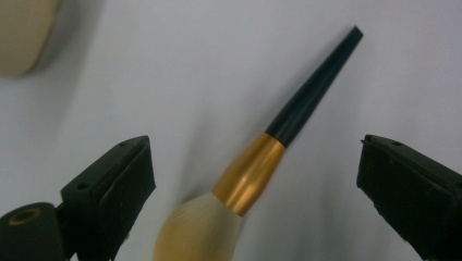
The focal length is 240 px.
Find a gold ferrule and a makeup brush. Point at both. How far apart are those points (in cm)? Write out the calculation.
Gold ferrule: pixel (240, 187), depth ≈ 12.9 cm
Makeup brush: pixel (197, 236), depth ≈ 11.7 cm
Gap across the image ≈ 3.1 cm
Depth gap = 12.9 - 11.7 = 1.2 cm
Straight-line distance = sqrt(gap across the image^2 + depth gap^2) = sqrt(3.1^2 + 1.2^2) = 3.3 cm
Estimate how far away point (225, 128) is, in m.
0.155
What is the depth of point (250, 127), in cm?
15.6
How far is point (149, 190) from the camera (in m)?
0.089
